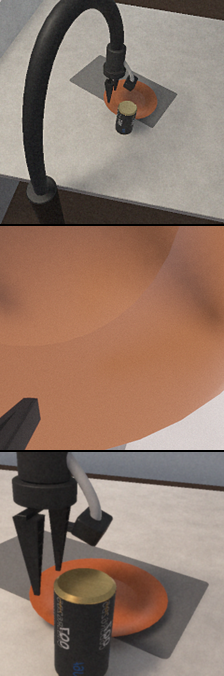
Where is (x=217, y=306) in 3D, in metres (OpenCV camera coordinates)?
(0.038, -0.011, 0.123)

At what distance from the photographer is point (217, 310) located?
12.3 centimetres

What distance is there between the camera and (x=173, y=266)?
0.413 ft

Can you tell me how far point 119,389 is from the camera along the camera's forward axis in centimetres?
14.0

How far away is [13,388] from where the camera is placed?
5.76 inches

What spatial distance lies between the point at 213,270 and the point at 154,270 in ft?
0.072

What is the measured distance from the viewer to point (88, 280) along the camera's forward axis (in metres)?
0.133

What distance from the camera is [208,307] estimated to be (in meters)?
0.124

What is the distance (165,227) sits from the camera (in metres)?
0.123

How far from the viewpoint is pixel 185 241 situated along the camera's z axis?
0.401 ft

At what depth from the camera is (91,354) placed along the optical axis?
0.141m

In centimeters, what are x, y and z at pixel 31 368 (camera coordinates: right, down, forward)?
(-3.2, 1.2, 14.5)

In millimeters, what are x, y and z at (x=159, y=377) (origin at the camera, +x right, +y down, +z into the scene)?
(19, 15, 135)
